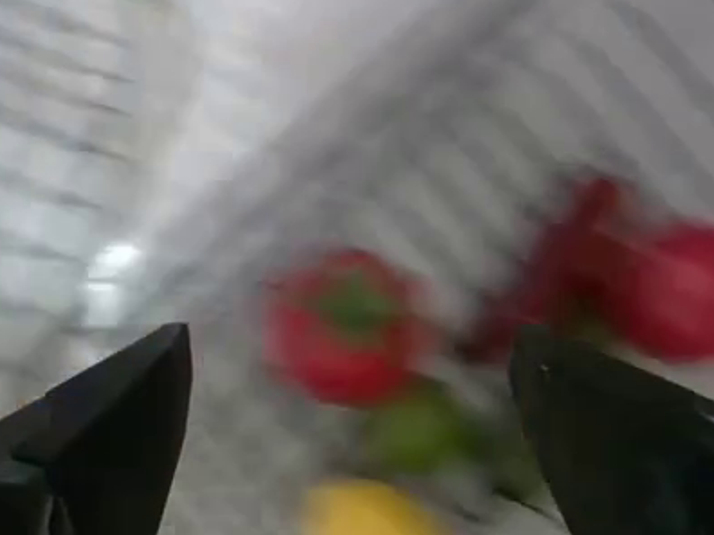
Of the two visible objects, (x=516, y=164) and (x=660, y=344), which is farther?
(x=516, y=164)

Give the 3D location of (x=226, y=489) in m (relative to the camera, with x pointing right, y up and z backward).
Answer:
(-0.061, -0.103, -0.268)

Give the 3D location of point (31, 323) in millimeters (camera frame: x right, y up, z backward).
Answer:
(-149, -26, -252)

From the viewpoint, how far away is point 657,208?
13.79 inches

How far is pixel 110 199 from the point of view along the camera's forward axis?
0.268 meters

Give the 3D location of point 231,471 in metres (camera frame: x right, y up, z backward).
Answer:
(-0.059, -0.095, -0.270)

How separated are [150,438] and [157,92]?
23.9 cm

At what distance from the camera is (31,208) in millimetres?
257

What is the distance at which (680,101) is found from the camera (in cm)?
36.4

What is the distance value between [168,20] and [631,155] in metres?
0.269

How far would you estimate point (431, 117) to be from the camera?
31.9cm

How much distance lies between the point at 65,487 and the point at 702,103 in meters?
0.408

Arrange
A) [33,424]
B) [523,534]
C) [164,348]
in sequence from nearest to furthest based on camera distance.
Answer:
[33,424]
[164,348]
[523,534]

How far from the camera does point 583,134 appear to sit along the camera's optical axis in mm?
343

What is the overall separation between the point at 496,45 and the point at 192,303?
222mm

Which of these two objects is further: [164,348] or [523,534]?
[523,534]

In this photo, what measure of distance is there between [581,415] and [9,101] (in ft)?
0.922

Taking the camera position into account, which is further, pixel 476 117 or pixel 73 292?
pixel 476 117

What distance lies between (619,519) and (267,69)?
268 mm

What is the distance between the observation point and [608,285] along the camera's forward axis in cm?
30.1

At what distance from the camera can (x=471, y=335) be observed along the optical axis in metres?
0.309

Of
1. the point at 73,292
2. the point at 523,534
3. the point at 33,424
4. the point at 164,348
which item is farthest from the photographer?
the point at 523,534

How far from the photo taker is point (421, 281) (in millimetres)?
305
